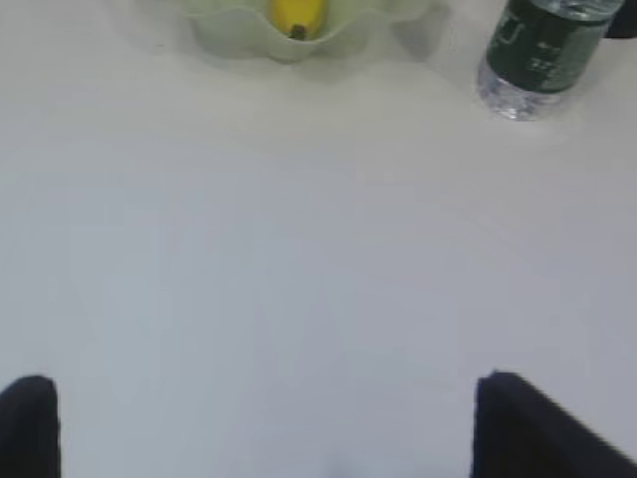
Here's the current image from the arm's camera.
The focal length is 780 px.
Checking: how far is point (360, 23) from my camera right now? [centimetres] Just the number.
48
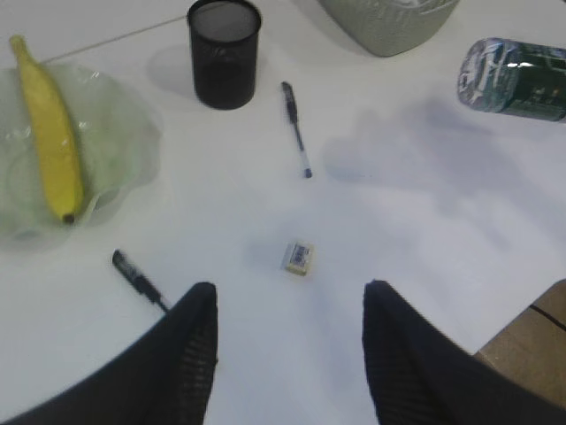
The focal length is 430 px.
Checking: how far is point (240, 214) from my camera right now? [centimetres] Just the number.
48
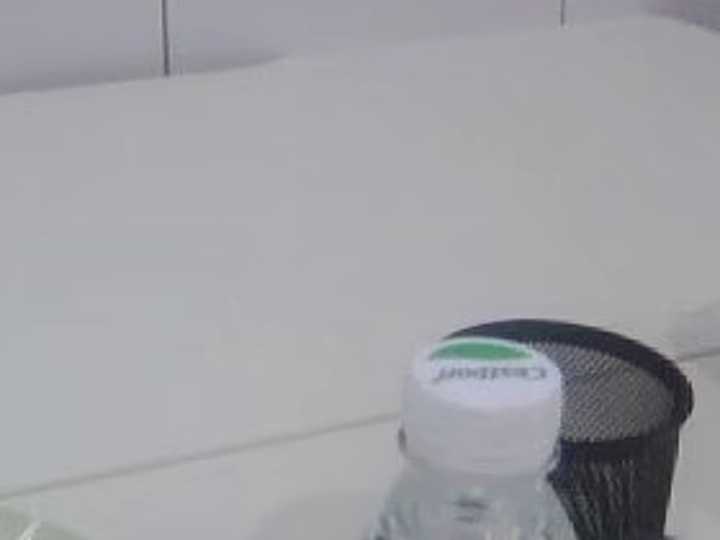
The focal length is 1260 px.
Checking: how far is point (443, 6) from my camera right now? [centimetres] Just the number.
118
